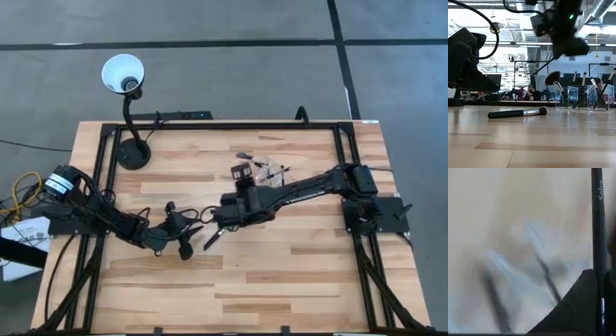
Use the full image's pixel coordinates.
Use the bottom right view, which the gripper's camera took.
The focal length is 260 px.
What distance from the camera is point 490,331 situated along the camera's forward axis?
30.2 centimetres

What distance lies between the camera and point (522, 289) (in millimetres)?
310

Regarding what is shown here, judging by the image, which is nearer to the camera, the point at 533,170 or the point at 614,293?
the point at 614,293

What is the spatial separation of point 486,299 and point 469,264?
0.048m

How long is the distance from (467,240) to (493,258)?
0.036 m

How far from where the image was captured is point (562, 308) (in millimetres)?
72

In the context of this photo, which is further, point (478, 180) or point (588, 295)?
point (478, 180)

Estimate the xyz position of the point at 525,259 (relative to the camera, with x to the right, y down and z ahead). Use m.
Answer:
(-0.006, 0.008, 0.294)

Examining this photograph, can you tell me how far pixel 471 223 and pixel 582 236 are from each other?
167mm

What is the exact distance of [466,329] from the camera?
10.88 inches

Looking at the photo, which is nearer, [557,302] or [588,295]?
[588,295]

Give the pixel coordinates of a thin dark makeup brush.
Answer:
(596,202)

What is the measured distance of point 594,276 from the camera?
0.316 ft

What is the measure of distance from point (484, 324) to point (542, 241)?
0.350 ft

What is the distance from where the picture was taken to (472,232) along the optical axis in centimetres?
23.6

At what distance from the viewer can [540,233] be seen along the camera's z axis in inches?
11.51

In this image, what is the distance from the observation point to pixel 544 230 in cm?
29.6

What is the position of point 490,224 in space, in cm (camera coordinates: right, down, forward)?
(-3.7, -2.5, 24.4)
